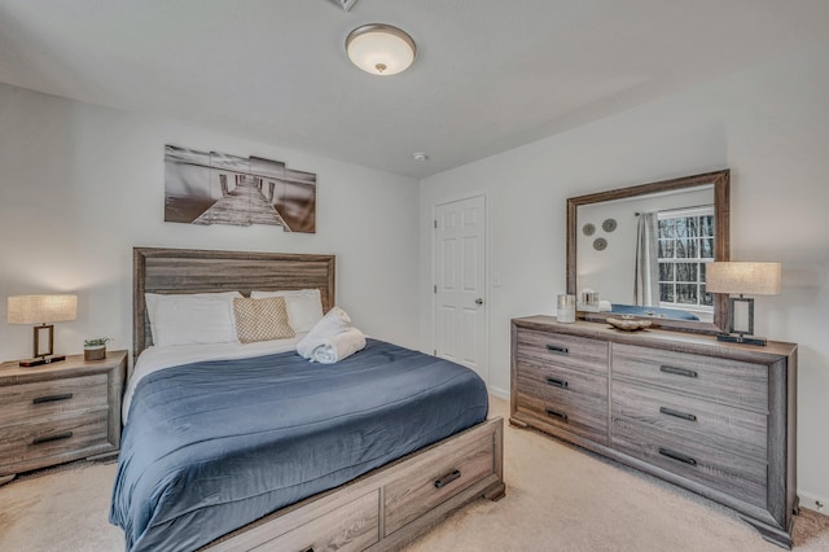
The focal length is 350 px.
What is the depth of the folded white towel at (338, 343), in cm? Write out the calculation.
Edges: (311, 361), (364, 334)
Actual size ≈ 38.8 cm
Size in the image = √((364 − 311)² + (361 − 334)²) = 59 px
Depth = focal length × actual size / size in the image = 350 × 38.8 / 59 = 230.2 cm
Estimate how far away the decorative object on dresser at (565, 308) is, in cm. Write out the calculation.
Edges: (565, 293), (565, 323)
Actual size ≈ 23.3 cm
Size in the image = 323 − 293 = 30 px
Depth = focal length × actual size / size in the image = 350 × 23.3 / 30 = 271.8 cm
